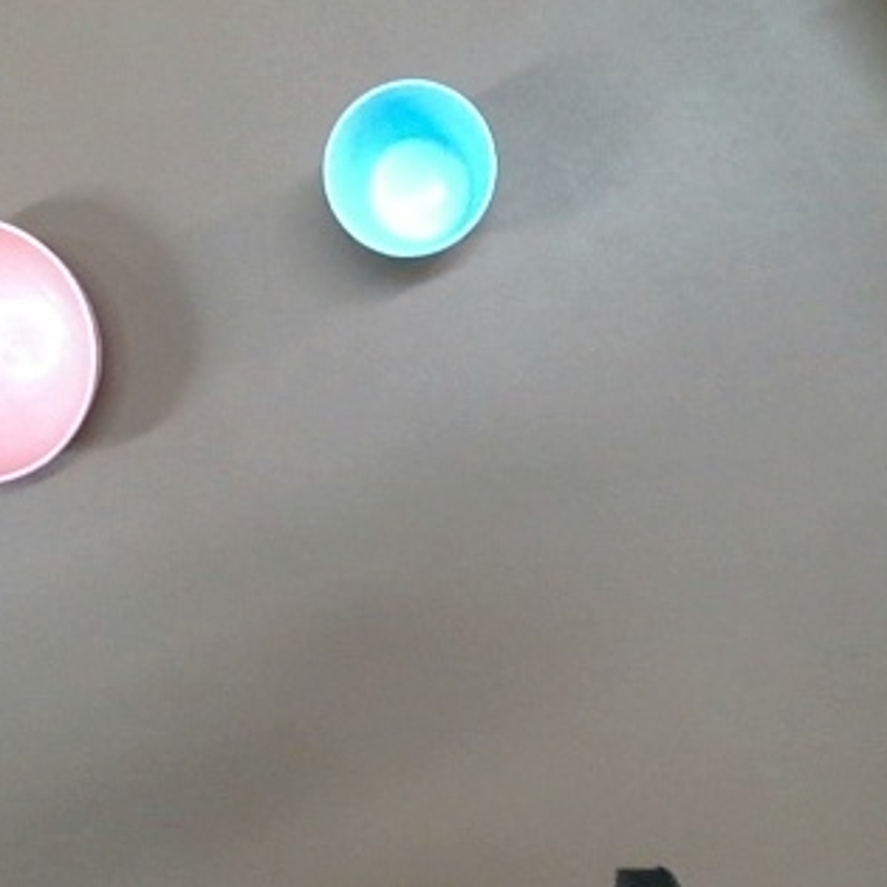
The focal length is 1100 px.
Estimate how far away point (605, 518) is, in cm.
57.2
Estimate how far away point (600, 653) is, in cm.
58.3
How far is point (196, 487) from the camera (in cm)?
59.3
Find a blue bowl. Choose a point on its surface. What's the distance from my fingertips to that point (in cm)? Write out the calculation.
Where the fingertips would meet: at (299, 885), depth ≈ 16.4 cm
Blue bowl: at (411, 151), depth ≈ 55.2 cm
Ahead = object depth − fingertip depth = 55.2 − 16.4 = 38.8 cm
Right of the fingertips ≈ 3.1 cm
Down from the fingertips ≈ -23.0 cm
Straight-line distance = √(ahead² + right² + down²) = √(38.8² + 3.1² + (-23.0)²) = 45.2 cm
